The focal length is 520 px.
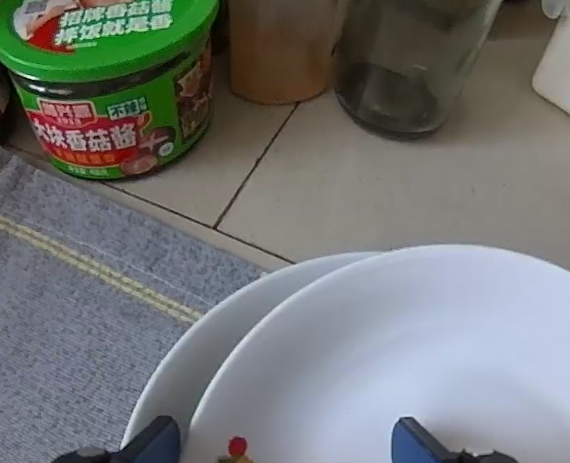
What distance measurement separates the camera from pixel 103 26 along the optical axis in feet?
0.628

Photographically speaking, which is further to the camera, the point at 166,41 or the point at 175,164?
the point at 175,164

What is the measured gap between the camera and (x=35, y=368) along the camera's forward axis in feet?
0.610

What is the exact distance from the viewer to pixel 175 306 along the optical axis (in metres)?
0.206

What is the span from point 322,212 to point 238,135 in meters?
0.063

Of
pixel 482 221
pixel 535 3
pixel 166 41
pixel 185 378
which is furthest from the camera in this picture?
pixel 535 3

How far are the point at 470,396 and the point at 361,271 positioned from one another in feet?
0.177

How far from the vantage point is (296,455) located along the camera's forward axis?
13.7cm

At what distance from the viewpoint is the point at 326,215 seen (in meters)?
0.238

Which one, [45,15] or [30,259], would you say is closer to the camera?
[45,15]

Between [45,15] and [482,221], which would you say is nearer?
[45,15]

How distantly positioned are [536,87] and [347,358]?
0.818 feet

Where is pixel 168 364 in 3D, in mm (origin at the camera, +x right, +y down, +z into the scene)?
(-35, 39, 149)

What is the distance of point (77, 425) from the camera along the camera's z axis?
0.174 m

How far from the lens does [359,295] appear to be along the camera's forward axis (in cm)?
15.3

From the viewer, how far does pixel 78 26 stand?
19.1 cm

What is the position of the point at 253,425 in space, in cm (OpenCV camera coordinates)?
(-0.9, 5.3, 13.3)

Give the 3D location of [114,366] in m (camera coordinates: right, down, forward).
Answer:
(-0.067, 0.051, 0.189)

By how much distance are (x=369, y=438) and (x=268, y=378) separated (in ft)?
0.118

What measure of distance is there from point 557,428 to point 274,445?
0.320 ft

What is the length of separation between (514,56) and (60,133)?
29.5 centimetres

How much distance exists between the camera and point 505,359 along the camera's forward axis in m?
0.155

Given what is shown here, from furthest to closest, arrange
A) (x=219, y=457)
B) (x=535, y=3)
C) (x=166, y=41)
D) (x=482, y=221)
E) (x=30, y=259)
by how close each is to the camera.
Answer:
(x=535, y=3) → (x=482, y=221) → (x=30, y=259) → (x=166, y=41) → (x=219, y=457)
